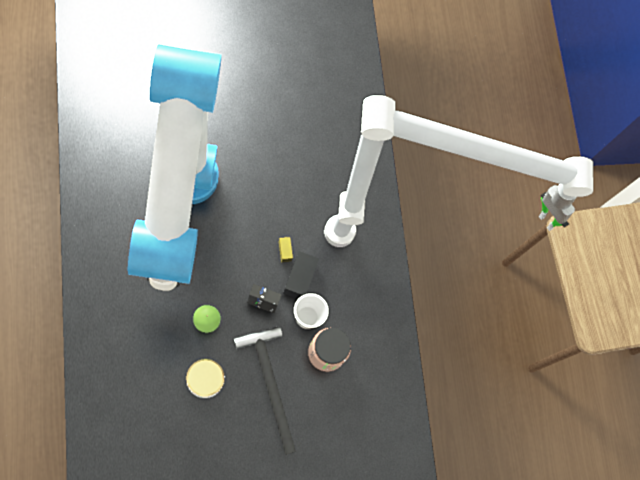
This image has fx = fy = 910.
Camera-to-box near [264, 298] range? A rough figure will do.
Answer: 2.1 m
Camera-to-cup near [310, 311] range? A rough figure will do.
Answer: 2.2 m
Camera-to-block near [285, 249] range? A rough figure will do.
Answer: 2.2 m
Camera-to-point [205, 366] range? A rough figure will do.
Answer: 2.1 m
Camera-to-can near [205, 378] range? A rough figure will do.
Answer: 2.1 m
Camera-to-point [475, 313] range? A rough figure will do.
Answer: 3.1 m
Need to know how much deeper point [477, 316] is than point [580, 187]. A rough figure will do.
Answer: 1.4 m
